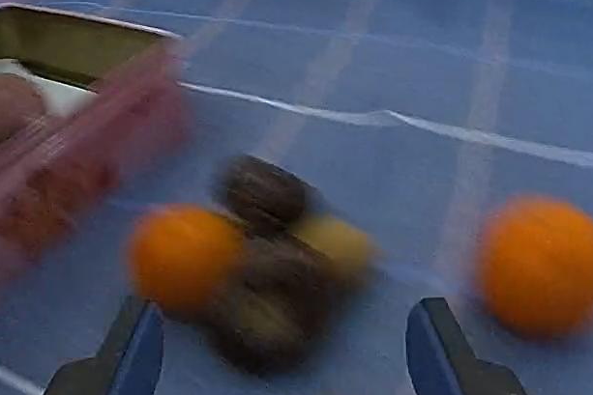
object width the dark wrinkled fruit at pixel [265, 195] (centimeters)	3.0
spatial distance the orange at pixel [545, 261] to the dark wrinkled fruit at pixel [265, 195] (centimeters)	9.3
the dark wrinkled fruit at pixel [265, 195] distance to camera (centimeters)	19.9
the orange at pixel [545, 261] camera depth (centimeters)	16.3
